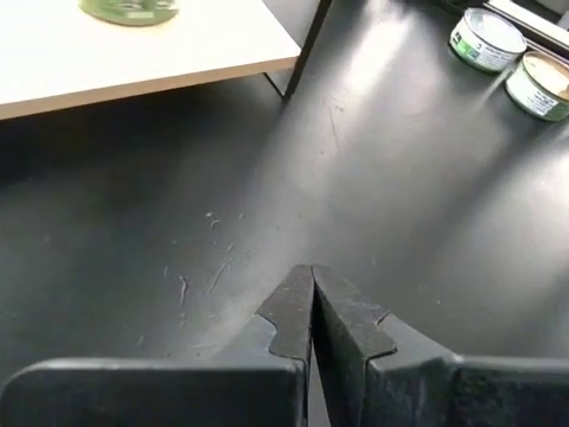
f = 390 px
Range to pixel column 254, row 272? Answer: about 0.245 m
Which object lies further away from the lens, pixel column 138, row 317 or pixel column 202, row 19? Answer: pixel column 202, row 19
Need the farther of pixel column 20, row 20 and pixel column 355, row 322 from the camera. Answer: pixel column 20, row 20
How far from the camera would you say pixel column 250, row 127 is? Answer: about 0.311 m
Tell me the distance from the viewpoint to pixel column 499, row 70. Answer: about 0.489 m
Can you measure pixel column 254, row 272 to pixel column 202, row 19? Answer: about 0.202 m
